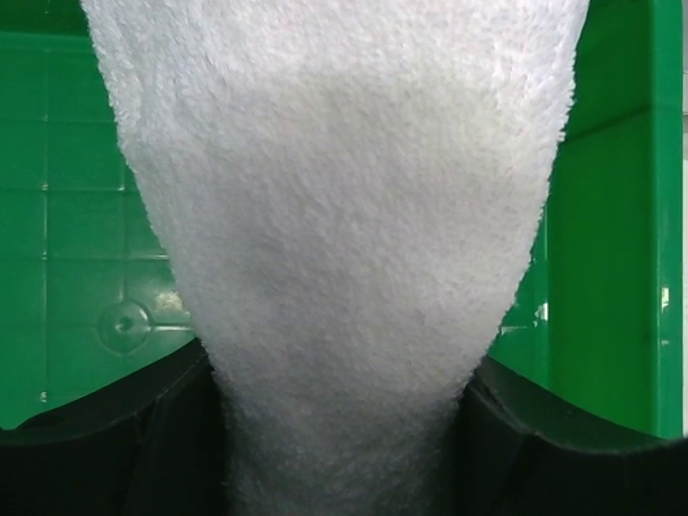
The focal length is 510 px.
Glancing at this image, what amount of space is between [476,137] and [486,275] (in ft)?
0.08

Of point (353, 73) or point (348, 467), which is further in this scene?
point (348, 467)

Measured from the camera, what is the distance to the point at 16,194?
0.18m

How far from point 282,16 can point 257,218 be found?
2.8cm

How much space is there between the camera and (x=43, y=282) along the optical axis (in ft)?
0.61

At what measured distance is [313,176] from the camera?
75mm

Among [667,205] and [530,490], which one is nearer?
[530,490]

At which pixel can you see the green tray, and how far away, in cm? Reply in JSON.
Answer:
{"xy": [609, 209], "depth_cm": 17.3}

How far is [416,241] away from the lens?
7.8 cm

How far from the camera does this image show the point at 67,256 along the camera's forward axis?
0.618 feet

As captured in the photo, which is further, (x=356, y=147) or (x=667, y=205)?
(x=667, y=205)

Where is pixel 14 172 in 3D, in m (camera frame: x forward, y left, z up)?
(0.184, 0.117, 0.030)

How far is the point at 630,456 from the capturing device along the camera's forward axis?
4.0 centimetres

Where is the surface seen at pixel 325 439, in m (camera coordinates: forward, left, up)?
(0.093, 0.003, -0.033)

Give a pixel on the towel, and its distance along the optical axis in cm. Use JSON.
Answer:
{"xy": [335, 275], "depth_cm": 8.0}

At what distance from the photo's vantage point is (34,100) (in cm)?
18.6

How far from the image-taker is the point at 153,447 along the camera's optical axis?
0.08 m

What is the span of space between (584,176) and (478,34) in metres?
0.14

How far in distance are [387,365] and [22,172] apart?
0.540 ft
